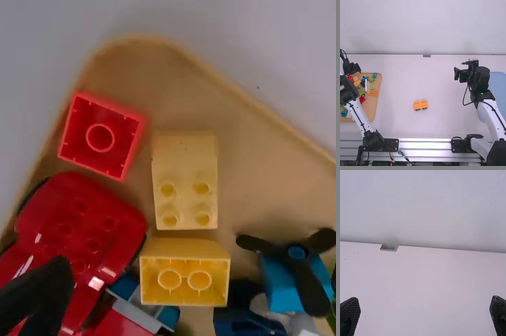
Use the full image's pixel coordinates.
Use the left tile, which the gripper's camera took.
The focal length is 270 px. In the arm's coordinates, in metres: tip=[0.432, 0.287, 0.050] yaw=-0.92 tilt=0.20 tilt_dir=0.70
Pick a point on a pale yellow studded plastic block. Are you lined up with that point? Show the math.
Pale yellow studded plastic block: at (185, 178)
Where the gripper would land: (203, 214)
Gap right in the image: about -0.009 m
Gap up in the image: about 0.018 m
Image right, in the arm's axes = (cos(yaw), sin(yaw)) = (cos(-0.92), sin(-0.92)) = (0.606, -0.796)
Image up, in the arm's axes = (-sin(yaw), cos(yaw)) = (0.796, 0.606)
Move = gap right * image right + gap up * image up = -0.009 * (0.606, -0.796) + 0.018 * (0.796, 0.606) = (0.009, 0.018) m
Goal = tip + move = (0.432, 0.287) + (0.009, 0.018) = (0.441, 0.305) m
Length of the move = sqrt(0.009^2 + 0.018^2) = 0.02012 m
Lined up (within 0.02 m)? 0.02012 >= 0.02, so no
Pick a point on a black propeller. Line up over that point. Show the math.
Black propeller: at (308, 284)
Where the gripper would land: (203, 214)
Gap right in the image: about 0.052 m
Gap up in the image: about -0.031 m
Image right, in the arm's axes = (cos(yaw), sin(yaw)) = (cos(-0.92), sin(-0.92)) = (0.606, -0.796)
Image up, in the arm's axes = (-sin(yaw), cos(yaw)) = (0.796, 0.606)
Move = gap right * image right + gap up * image up = 0.052 * (0.606, -0.796) + (-0.031) * (0.796, 0.606) = (0.007, -0.060) m
Goal = tip + move = (0.432, 0.287) + (0.007, -0.060) = (0.439, 0.227) m
Length of the move = sqrt(0.007^2 + (-0.060)^2) = 0.060 m
Lined up already (within 0.02 m)? 0.060 >= 0.02, so no
